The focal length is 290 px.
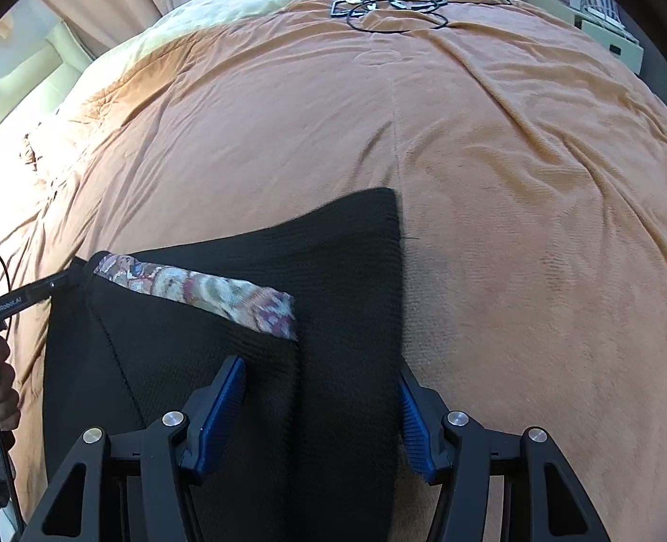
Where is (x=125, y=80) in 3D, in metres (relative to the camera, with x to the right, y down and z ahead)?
(-0.596, -0.576, 0.591)

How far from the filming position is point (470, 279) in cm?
15.2

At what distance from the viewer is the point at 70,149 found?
0.608 meters

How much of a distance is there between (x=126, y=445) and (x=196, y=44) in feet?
2.712

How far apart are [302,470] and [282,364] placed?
0.157 feet

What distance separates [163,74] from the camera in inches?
21.90

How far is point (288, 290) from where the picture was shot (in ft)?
0.488

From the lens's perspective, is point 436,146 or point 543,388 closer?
point 543,388

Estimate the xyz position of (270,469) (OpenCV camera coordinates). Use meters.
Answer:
(-0.025, 0.083, 0.104)

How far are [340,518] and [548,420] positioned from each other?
0.107 m

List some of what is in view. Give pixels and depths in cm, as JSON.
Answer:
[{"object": "black garment", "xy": [341, 299], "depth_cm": 13.7}]

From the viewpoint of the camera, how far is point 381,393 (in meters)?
0.109

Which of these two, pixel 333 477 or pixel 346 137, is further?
pixel 346 137

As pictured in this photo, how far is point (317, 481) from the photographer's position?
0.102m

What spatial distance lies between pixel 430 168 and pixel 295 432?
17.8cm

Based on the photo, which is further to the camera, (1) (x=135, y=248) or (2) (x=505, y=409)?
(1) (x=135, y=248)

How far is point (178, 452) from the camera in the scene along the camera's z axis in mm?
63

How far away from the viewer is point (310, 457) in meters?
0.108
